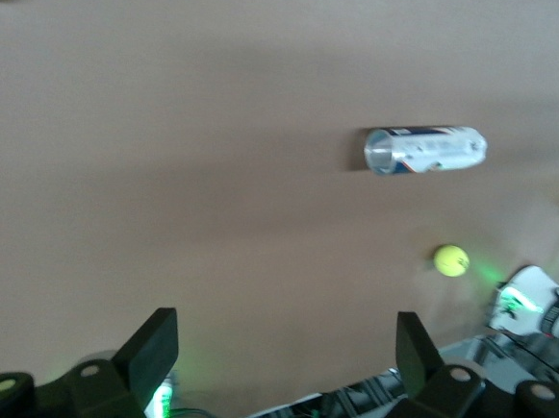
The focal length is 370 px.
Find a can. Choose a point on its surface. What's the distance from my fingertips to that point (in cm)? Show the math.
Where the fingertips would meet: pixel (287, 332), depth ≈ 16.4 cm
Can: pixel (407, 149), depth ≈ 57.9 cm
Forward = object depth - fingertip depth = 57.9 - 16.4 = 41.5 cm
Right of the fingertips ≈ 16.0 cm
Down from the fingertips ≈ -12.8 cm
Distance = √(forward² + right² + down²) = √(41.5² + 16.0² + (-12.8)²) = 46.3 cm
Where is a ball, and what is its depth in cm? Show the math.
Pixel: (452, 261)
Opposite edges: (434, 260), (469, 260)
Size in pixels = 469 - 434 = 35 px
Physical size ≈ 7.2 cm
Depth = focal length × physical size / size in pixels = 370 × 7.2 / 35 = 76.1 cm
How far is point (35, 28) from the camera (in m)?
0.384
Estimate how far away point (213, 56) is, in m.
0.468
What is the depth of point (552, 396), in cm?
9.5
